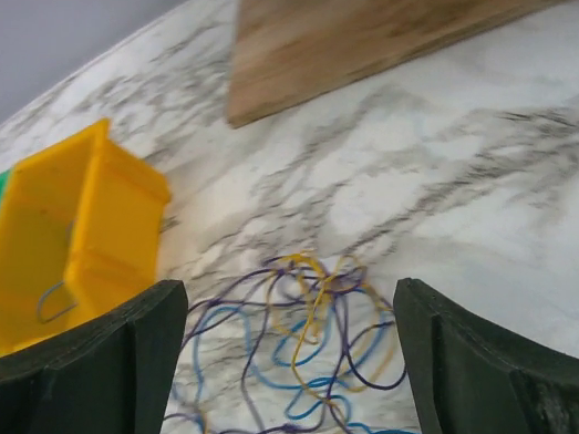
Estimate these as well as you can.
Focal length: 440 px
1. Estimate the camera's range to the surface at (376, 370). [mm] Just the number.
231
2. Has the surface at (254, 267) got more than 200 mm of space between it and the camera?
Yes.
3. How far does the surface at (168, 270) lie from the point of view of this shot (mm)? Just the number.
352
